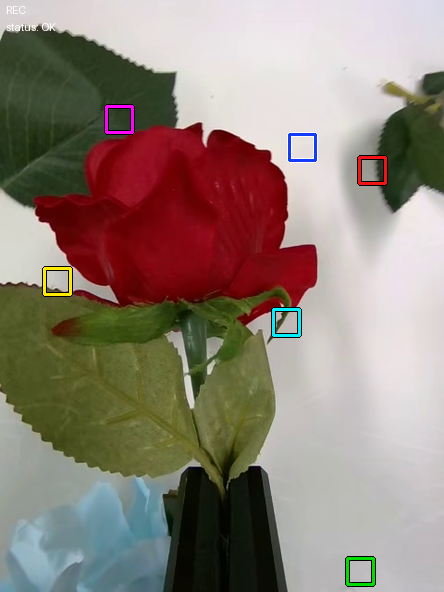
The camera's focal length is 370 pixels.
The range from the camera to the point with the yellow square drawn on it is 188 millimetres.
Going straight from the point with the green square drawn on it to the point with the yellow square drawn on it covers 209 millimetres.
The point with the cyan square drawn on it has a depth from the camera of 186 millimetres.
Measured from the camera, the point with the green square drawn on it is 175 millimetres away.
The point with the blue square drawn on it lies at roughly 194 millimetres from the camera.
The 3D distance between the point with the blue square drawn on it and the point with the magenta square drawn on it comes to 95 millimetres.
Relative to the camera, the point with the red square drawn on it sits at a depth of 193 millimetres.
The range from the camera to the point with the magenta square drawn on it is 176 millimetres.
